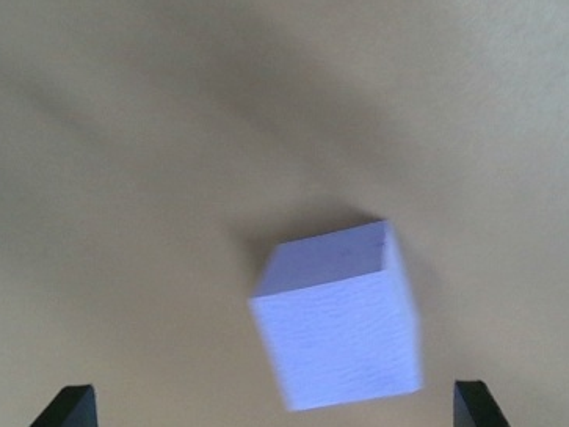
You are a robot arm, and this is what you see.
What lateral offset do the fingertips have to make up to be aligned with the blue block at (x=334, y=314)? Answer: 2.0 centimetres right
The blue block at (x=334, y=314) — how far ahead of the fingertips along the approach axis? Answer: About 10.0 centimetres
